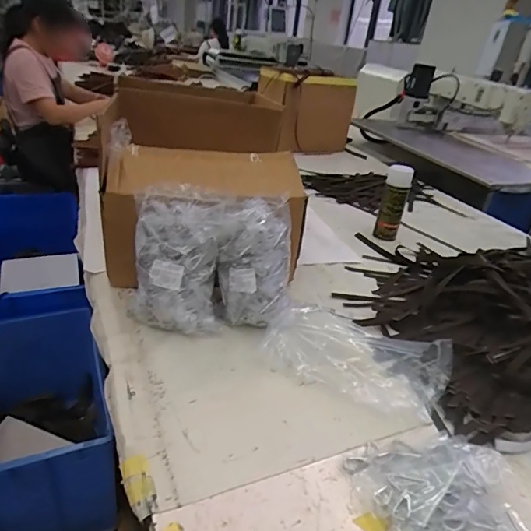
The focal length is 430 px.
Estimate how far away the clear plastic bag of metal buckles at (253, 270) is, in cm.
77.6
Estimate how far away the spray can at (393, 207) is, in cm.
120.9
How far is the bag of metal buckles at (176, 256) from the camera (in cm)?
73.2
